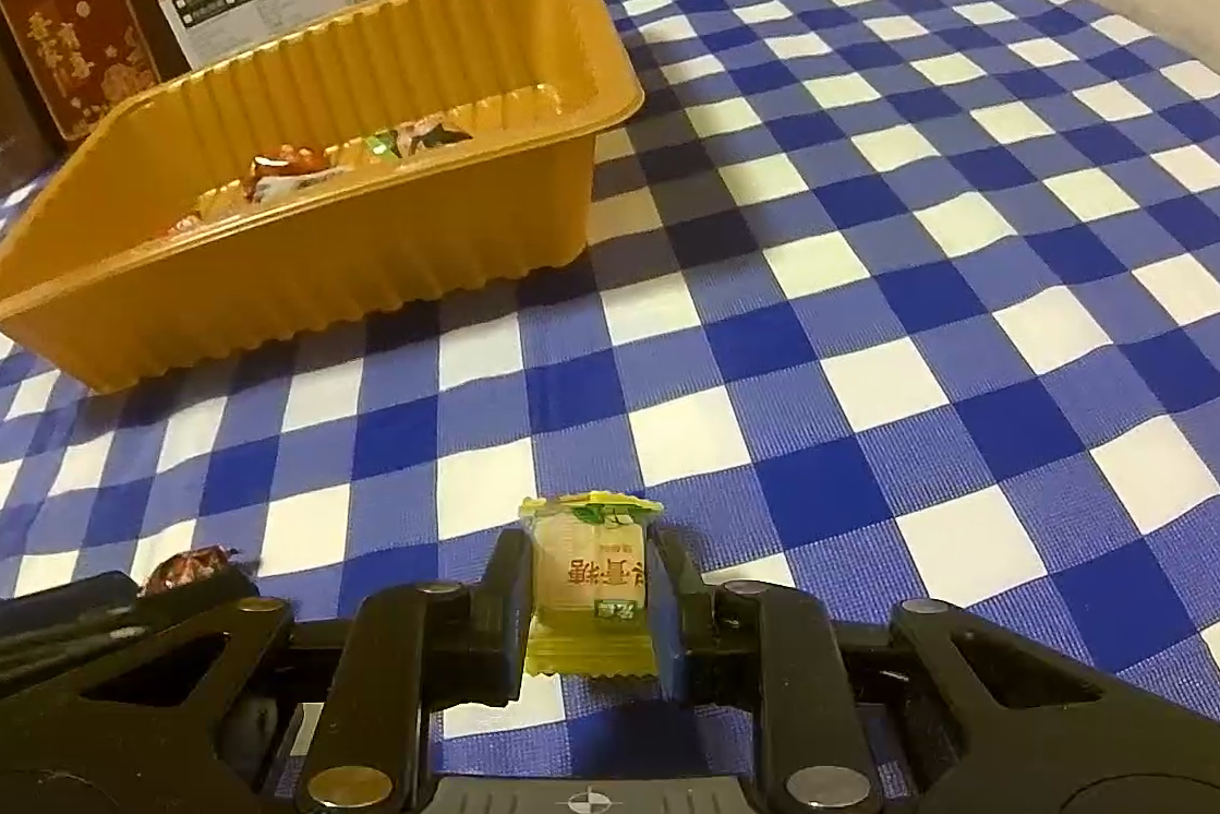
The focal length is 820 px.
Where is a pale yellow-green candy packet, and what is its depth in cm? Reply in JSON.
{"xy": [587, 627], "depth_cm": 13.5}
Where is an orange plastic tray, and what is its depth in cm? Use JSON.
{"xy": [89, 283], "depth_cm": 23.5}
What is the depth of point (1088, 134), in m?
0.28
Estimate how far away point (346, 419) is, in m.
0.25
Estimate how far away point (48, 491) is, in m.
0.26
